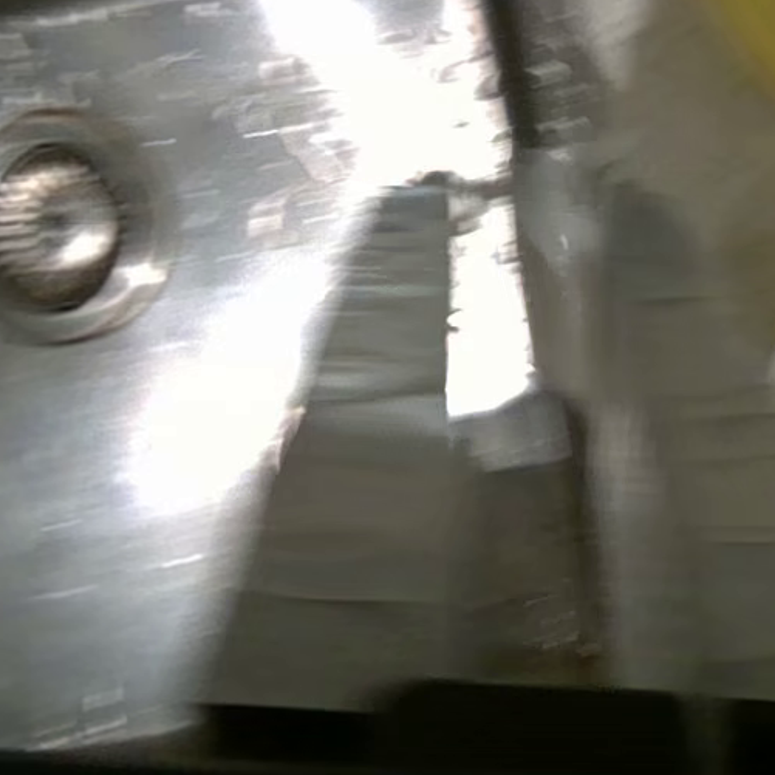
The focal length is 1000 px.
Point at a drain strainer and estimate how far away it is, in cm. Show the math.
Location: (42, 189)
Endpoints: (12, 121), (102, 331)
Span in the image = √((102 − 12)² + (331 − 121)²) = 228 px
Physical span ≈ 11.6 cm
Depth = focal length × physical span ÷ span in the image = 1000 × 11.6 ÷ 228 = 50.9 cm
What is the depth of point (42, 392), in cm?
50.6
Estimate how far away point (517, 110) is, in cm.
46.5
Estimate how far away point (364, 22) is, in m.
0.483
